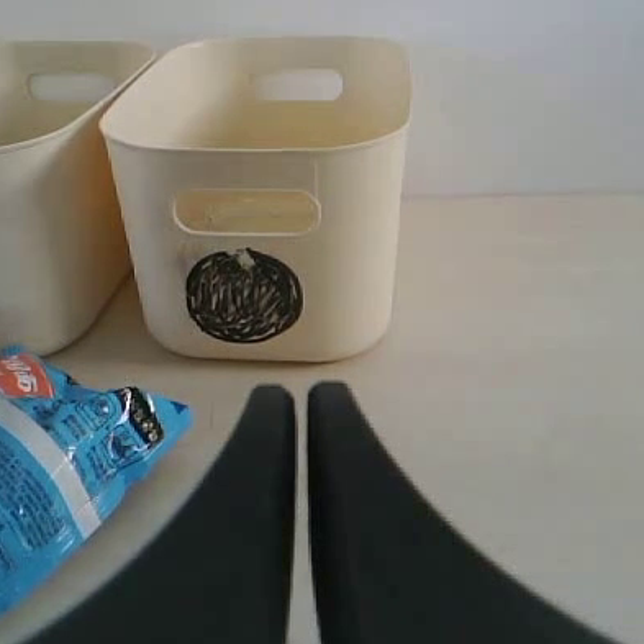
* **the circle bin near (x=230, y=269) horizontal offset from tool tip:** left by 4 cm
* **depth reading for the circle bin near (x=230, y=269):** 45 cm
